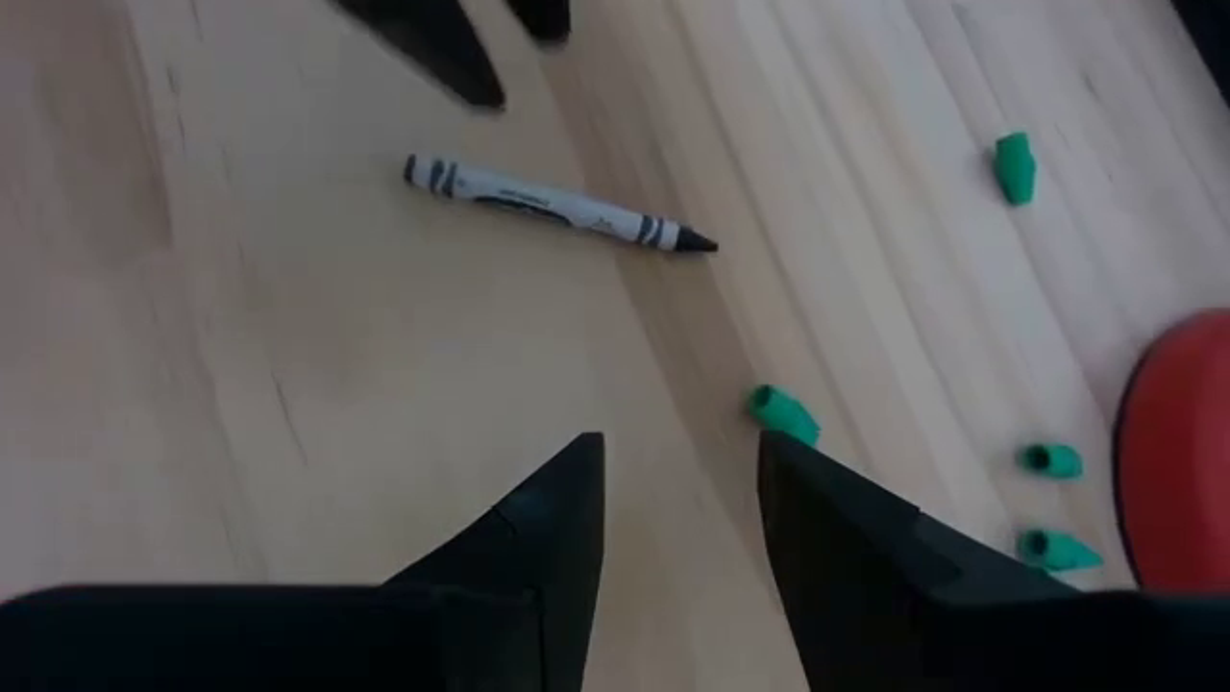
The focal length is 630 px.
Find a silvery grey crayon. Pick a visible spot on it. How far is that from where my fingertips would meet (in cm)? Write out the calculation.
Where the fingertips would meet: pixel (682, 455), depth ≈ 10.9 cm
Silvery grey crayon: pixel (454, 181), depth ≈ 17.5 cm
Forward = object depth - fingertip depth = 17.5 - 10.9 = 6.6 cm
Right of the fingertips ≈ -5.8 cm
Down from the fingertips ≈ -6.5 cm
Distance = √(forward² + right² + down²) = √(6.6² + (-5.8)² + (-6.5)²) = 10.9 cm
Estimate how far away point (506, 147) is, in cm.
18.3
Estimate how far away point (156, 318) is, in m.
0.15
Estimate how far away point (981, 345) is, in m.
0.20
